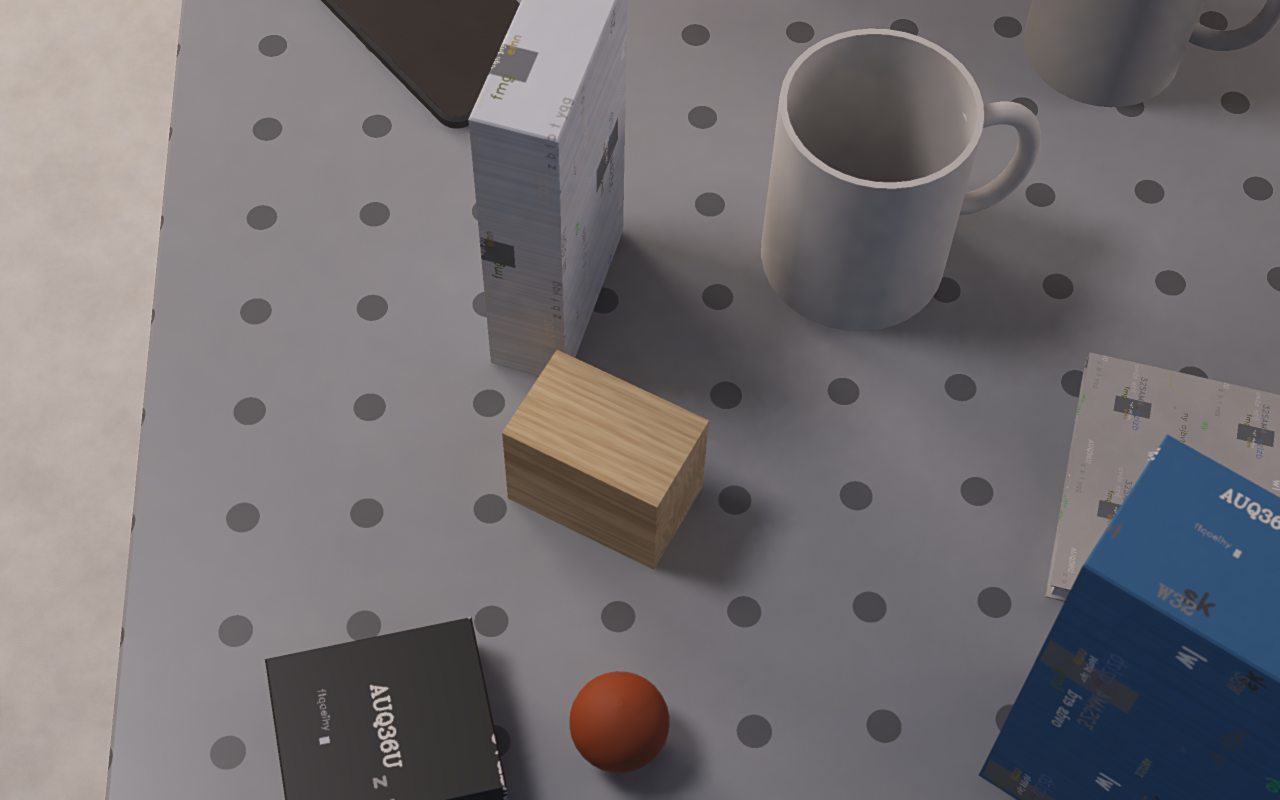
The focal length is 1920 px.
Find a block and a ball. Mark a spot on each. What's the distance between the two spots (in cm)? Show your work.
Block: pixel (605, 458), depth ≈ 77.7 cm
Ball: pixel (619, 722), depth ≈ 73.9 cm
Gap in the image plane ≈ 10.1 cm
Depth gap = 77.7 − 73.9 = 3.8 cm
Straight-line distance = √(gap in the image plane² + depth gap²) = √(10.1² + 3.8²) = 10.8 cm
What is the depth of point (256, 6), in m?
0.97
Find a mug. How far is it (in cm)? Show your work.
Pixel: (877, 134)
Opposite edges: (782, 299), (954, 57)
Span in the image = √((954 − 782)² + (299 − 57)²) = 297 px
True span ≈ 13.5 cm
Distance = focal length × true span ÷ span in the image = 1920 × 13.5 ÷ 297 = 87.3 cm
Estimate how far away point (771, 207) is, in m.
0.85
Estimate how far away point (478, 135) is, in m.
0.72
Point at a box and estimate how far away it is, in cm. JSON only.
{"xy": [550, 175], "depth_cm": 73.2}
